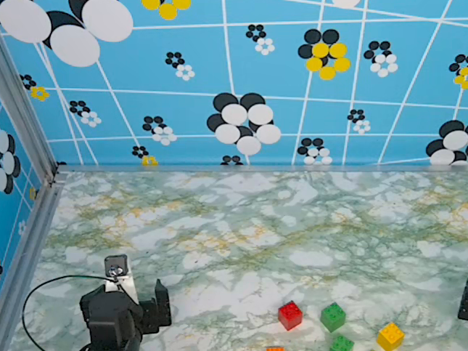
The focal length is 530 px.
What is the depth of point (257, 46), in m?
1.042
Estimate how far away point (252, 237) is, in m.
1.104
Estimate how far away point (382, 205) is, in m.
1.166
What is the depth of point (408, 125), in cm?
118.3
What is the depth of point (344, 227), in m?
1.126
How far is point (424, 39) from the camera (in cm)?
102.7
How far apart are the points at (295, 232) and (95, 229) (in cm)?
42.1
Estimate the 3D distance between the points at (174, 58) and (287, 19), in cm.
23.8
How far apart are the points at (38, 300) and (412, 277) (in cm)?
72.2
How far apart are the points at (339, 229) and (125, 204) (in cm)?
46.9
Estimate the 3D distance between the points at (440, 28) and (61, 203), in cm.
86.3
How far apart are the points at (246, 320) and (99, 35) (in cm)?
60.6
